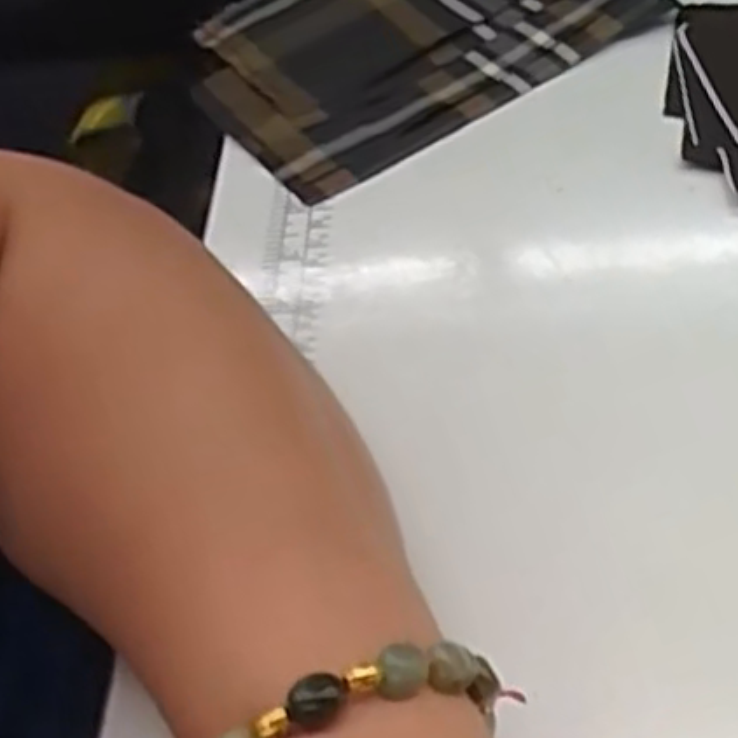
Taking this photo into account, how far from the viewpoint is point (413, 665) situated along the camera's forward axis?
220 millimetres

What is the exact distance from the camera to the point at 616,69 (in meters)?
0.428

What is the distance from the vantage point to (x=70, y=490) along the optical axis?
259mm

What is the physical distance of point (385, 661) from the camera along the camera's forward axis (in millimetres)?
218

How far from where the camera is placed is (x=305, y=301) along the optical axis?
37.7 cm

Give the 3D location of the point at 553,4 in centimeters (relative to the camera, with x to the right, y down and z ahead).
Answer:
(8.3, -16.4, 46.2)

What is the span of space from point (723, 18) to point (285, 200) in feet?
0.693

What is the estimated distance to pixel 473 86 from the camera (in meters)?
0.442

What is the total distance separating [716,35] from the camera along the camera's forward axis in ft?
1.443

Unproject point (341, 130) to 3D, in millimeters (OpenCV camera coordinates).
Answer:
(-10, -96, 428)

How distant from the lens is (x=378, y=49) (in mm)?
453

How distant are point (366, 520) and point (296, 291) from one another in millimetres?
143

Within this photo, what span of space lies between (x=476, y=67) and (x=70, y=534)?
275mm

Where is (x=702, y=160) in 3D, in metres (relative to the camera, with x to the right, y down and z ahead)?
(0.128, -0.080, 0.391)

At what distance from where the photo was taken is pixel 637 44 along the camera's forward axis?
0.438 metres

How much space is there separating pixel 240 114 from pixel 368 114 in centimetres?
5.5
